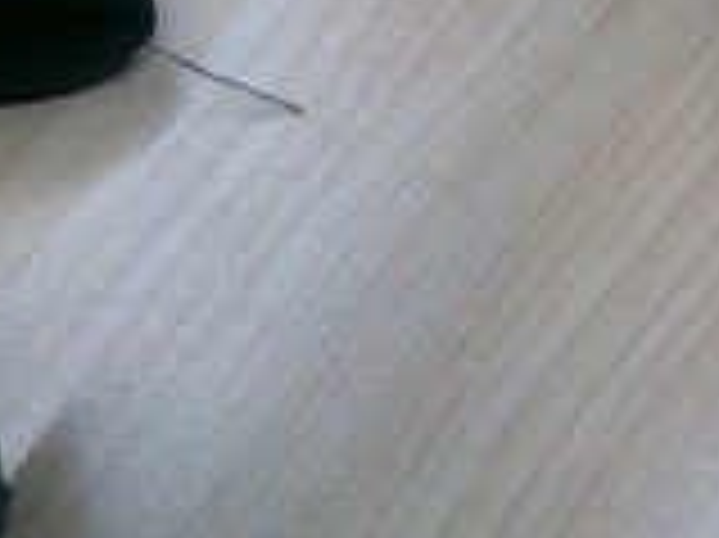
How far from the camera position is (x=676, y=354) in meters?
0.099

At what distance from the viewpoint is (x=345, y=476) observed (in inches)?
3.72

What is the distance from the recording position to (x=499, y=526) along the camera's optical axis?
0.300 ft

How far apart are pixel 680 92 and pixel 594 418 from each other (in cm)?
4.2

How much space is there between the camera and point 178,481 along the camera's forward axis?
95mm

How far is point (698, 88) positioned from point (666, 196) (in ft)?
0.052

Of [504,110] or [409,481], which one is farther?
[504,110]

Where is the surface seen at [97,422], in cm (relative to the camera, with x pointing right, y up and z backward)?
(-2.6, -1.5, -9.8)

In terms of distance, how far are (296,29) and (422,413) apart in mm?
51

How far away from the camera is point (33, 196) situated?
0.111 m

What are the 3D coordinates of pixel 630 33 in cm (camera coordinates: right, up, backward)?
(3.3, 2.8, -11.9)

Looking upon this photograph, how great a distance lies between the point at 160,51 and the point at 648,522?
0.074 m

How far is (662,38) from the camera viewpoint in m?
0.118

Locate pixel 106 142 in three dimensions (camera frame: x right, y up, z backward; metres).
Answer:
(-0.028, 0.014, -0.114)

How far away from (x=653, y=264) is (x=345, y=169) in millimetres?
35

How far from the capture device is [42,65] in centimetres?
11.5

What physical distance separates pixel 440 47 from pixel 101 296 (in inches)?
1.93

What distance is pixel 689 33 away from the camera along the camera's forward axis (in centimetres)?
11.9

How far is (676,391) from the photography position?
0.097m

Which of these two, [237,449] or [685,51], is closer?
[237,449]

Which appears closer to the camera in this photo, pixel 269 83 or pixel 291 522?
pixel 291 522
